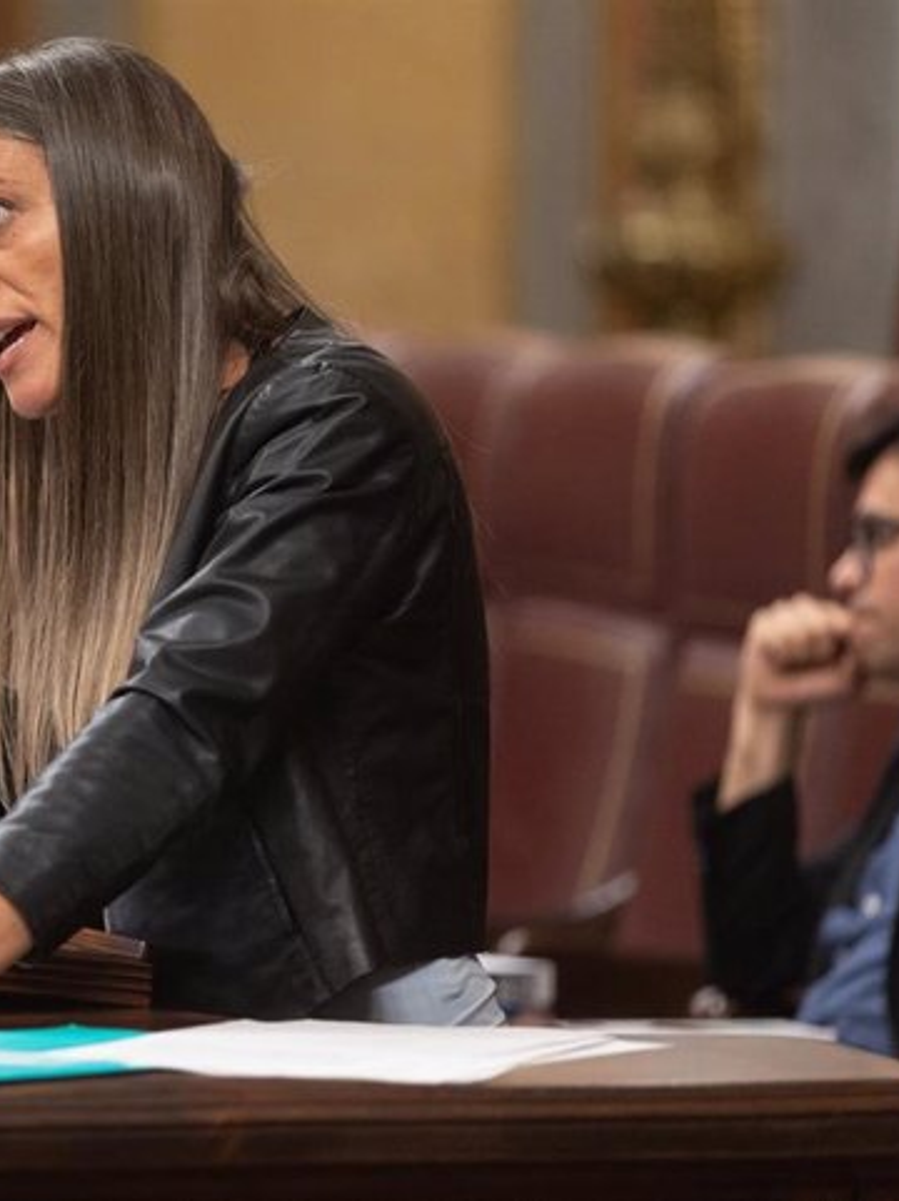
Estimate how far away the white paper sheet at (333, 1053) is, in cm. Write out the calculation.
Edges: (98, 1046), (624, 1053)
True size ≈ 28.8 cm
Size in pixels = √((624 − 98)² + (1053 − 1046)²) = 526 px
Focal length ≈ 7140 px
Distance = focal length × true size ÷ size in pixels = 7140 × 28.8 ÷ 526 = 390.9 cm
